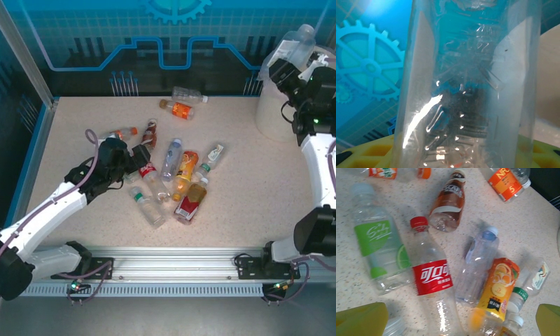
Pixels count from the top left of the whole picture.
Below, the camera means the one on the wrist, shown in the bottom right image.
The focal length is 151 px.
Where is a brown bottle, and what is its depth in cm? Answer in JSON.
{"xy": [449, 202], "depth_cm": 26.6}
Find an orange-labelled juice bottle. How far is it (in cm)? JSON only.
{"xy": [498, 287], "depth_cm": 29.4}
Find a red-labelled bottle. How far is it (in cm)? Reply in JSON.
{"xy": [430, 279], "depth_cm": 22.2}
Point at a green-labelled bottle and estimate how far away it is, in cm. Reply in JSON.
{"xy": [380, 256], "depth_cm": 19.5}
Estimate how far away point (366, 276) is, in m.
0.231
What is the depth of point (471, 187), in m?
0.387
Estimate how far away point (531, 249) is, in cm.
46.9
